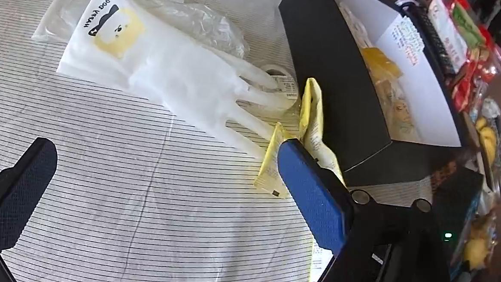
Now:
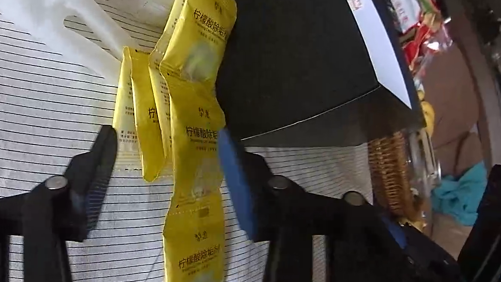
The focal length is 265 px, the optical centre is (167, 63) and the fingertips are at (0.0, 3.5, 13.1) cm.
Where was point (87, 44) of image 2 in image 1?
[238, 135]
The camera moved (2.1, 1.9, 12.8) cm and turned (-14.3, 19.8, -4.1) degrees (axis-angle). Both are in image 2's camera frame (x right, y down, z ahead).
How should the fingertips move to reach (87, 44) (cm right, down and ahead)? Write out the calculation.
In image 1: (238, 135)
Lens distortion: too large to triangulate
Depth by eye ~ 14.9 cm
Right of the camera = (x - centre x) * depth / focal length = (87 - 167) * 14.9 / 265 = -4.5 cm
Down from the camera = (y - centre y) * depth / focal length = (44 - 63) * 14.9 / 265 = -1.1 cm
Offset = (right, down, depth) - fingertips = (-4.5, -1.1, 14.9) - (0.0, 3.5, 13.1) = (-4.5, -4.6, 1.8) cm
Is that point where the fingertips would close? no
